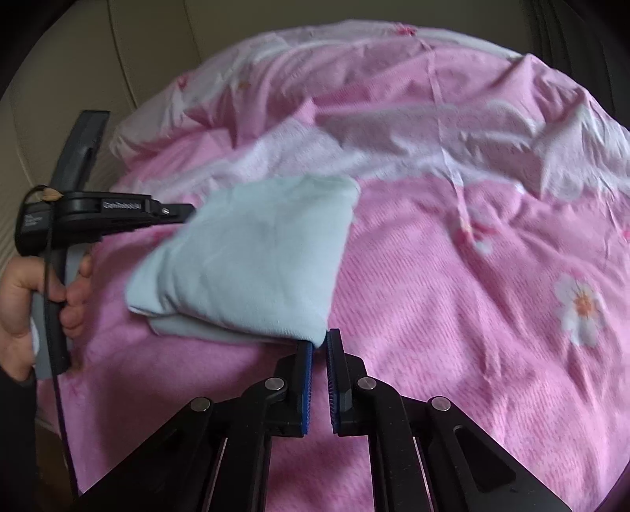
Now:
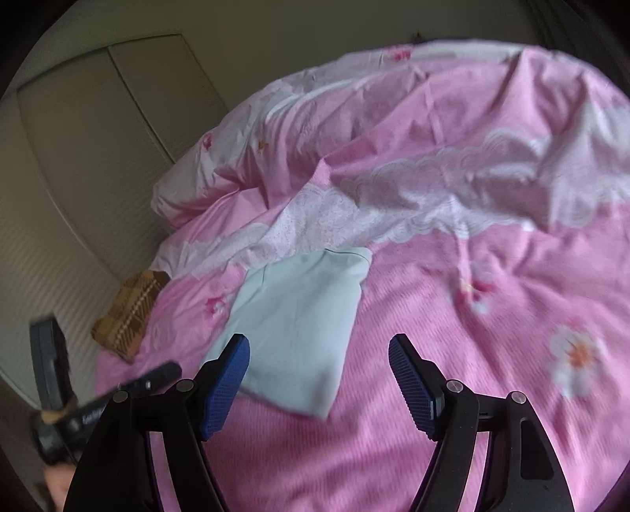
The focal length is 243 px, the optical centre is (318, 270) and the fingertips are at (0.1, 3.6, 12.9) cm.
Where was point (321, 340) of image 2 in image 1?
[305, 257]
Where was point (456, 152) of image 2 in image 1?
[456, 109]
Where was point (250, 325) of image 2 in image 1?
[211, 242]
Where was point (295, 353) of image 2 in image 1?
[270, 269]
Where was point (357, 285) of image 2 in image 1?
[348, 208]
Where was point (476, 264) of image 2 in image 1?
[474, 209]
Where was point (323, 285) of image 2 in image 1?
[306, 207]
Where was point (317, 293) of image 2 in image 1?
[298, 214]
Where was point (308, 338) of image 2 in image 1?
[286, 258]
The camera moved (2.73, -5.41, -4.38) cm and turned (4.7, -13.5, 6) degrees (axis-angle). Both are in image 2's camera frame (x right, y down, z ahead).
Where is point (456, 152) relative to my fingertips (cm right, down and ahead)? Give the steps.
Same point in image 1: (456, 109)
Lens distortion: too large to triangulate
Depth: about 23.5 cm
Right of the camera: about 16.8 cm
Down from the camera: about -14.5 cm
From the fingertips = (right, down, depth) - fingertips = (16.8, -14.5, 23.5) - (0.1, 3.6, 12.9) = (16.7, -18.1, 10.6) cm
Between the fingers? no
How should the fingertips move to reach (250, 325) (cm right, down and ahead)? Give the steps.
Same point in image 1: (211, 242)
Lens distortion: small
Corrected for the turn = (211, 242) rotated by (-4.7, 13.5, -6) degrees = (273, 271)
Disparity in y = 271 - 325 = -54 px
Pixels from centre = 271 - 270 = 1 px
Depth = (focal length * move down - pixels from centre * move ahead) / disparity = (243 * (-5.41) - 1 * (-4.38)) / (-54) = (-1314.63 - (-4.38)) / (-54) = -1310.25 / (-54) = 24.3 cm
Right of the camera: about -7.2 cm
Down from the camera: about 5.7 cm
From the fingertips = (right, down, depth) - fingertips = (-7.2, 5.7, 24.3) - (0.1, 3.6, 12.9) = (-7.3, 2.1, 11.4) cm
Between the fingers? no
